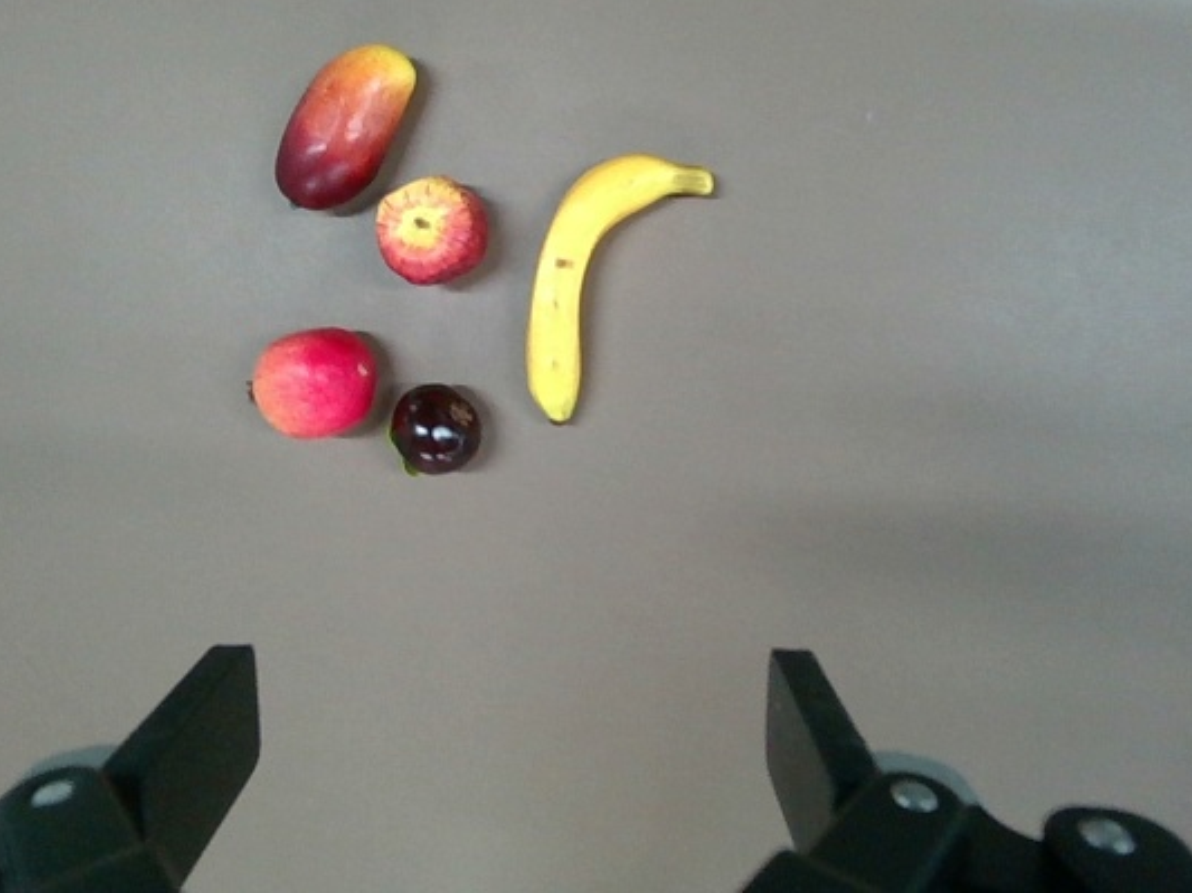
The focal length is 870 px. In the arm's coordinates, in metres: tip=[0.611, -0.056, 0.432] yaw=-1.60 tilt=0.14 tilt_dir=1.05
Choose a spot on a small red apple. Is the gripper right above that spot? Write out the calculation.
Small red apple: at (432, 227)
Going straight down, the gripper lands at: (633, 441)
Error right in the picture ≈ -0.119 m
Error up in the picture ≈ 0.142 m
Picture right, in the arm's axes = (cos(yaw), sin(yaw)) = (cos(-1.60), sin(-1.60)) = (-0.029, -1.000)
Picture up, in the arm's axes = (-sin(yaw), cos(yaw)) = (1.000, -0.029)
Move = error right * picture right + error up * picture up = -0.119 * (-0.029, -1.000) + 0.142 * (1.000, -0.029) = (0.145, 0.115) m
Target = tip + move = (0.611, -0.056) + (0.145, 0.115) = (0.756, 0.059) m
Distance to move = sqrt(0.145^2 + 0.115^2) = 0.185 m
Lined up (within 0.02 m)? 0.185 >= 0.02, so no
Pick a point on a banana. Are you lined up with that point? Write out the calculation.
Banana: at (620, 186)
Going straight down, the gripper lands at: (633, 441)
Error right in the picture ≈ -0.004 m
Error up in the picture ≈ 0.167 m
Picture right, in the arm's axes = (cos(yaw), sin(yaw)) = (cos(-1.60), sin(-1.60)) = (-0.029, -1.000)
Picture up, in the arm's axes = (-sin(yaw), cos(yaw)) = (1.000, -0.029)
Move = error right * picture right + error up * picture up = -0.004 * (-0.029, -1.000) + 0.167 * (1.000, -0.029) = (0.167, -0.001) m
Target = tip + move = (0.611, -0.056) + (0.167, -0.001) = (0.778, -0.057) m
Distance to move = sqrt(0.167^2 + (-0.001)^2) = 0.167 m
Lined up (within 0.02 m)? 0.167 >= 0.02, so no
